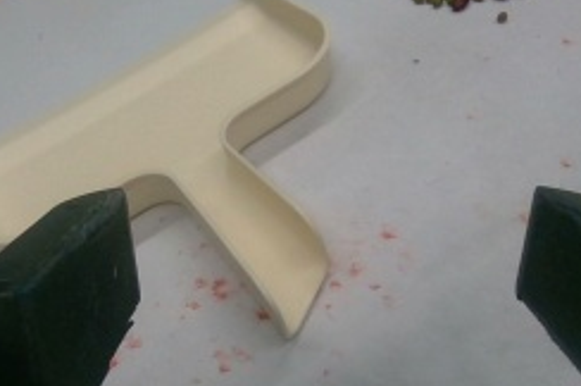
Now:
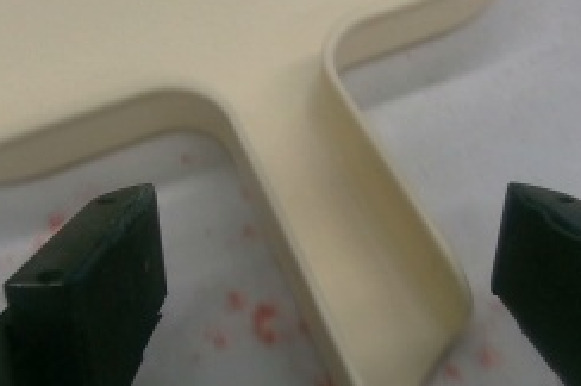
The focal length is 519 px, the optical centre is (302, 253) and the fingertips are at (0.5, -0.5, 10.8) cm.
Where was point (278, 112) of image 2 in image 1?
[210, 179]
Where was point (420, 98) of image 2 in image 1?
[294, 148]
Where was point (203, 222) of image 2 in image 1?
[176, 248]
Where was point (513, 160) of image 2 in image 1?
[357, 164]
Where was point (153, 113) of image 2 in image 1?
[138, 195]
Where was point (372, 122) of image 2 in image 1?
[264, 170]
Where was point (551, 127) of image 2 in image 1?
[378, 140]
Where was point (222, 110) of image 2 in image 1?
[171, 180]
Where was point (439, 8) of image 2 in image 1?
[295, 95]
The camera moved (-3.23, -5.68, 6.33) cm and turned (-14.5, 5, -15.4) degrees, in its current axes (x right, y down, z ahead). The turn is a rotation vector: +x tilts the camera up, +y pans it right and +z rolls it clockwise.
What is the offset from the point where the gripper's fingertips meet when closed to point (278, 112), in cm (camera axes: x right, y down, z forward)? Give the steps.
In image 1: (210, 179)
Lens distortion: small
Without the rotation = (210, 179) rotated by (14.5, -5, 15.4) degrees = (198, 4)
Disparity in y = 4 - 112 = -108 px
Pixels from centre = 4 - 253 = -249 px
Depth = (focal length × move down - pixels from centre × move ahead) / disparity = (519 × (-5.68) - (-249) × 6.33) / (-108) = (-2947.92 - (-1576.17)) / (-108) = -1371.75 / (-108) = 12.7 cm
Right of the camera = (x - centre x) × depth / focal length = (278 - 302) × 12.7 / 519 = -0.6 cm
Down from the camera = (y - centre y) × depth / focal length = (112 - 253) × 12.7 / 519 = -3.5 cm
Offset = (right, down, depth) - fingertips = (-0.6, -3.5, 12.7) - (0.5, -0.5, 10.8) = (-1.1, -3.0, 1.9) cm
Would the fingertips close on that exact spot? no
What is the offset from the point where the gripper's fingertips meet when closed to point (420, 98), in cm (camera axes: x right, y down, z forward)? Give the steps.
In image 1: (294, 148)
Lens distortion: small
Without the rotation = (294, 148) rotated by (14.5, -5, 15.4) degrees = (296, -3)
Disparity in x = 296 - 420 = -124 px
Pixels from centre = 296 - 302 = -6 px
Depth = (focal length × move right - pixels from centre × move ahead) / disparity = (519 × (-3.23) - (-6) × 6.33) / (-124) = (-1676.37 - (-37.98)) / (-124) = -1638.39 / (-124) = 13.2 cm
Right of the camera = (x - centre x) × depth / focal length = (420 - 302) × 13.2 / 519 = 3.0 cm
Down from the camera = (y - centre y) × depth / focal length = (98 - 253) × 13.2 / 519 = -3.9 cm
Offset = (right, down, depth) - fingertips = (3.0, -3.9, 13.2) - (0.5, -0.5, 10.8) = (2.5, -3.4, 2.4) cm
Would the fingertips close on that exact spot? no
